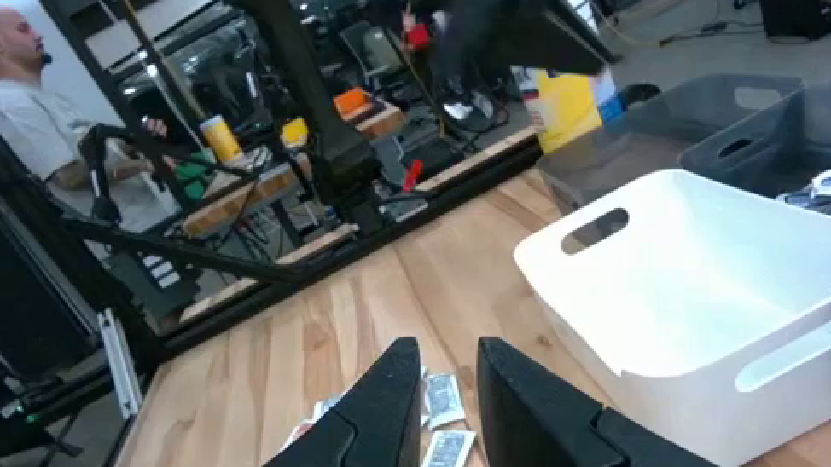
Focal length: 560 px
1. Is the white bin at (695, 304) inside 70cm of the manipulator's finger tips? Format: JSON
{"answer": true}
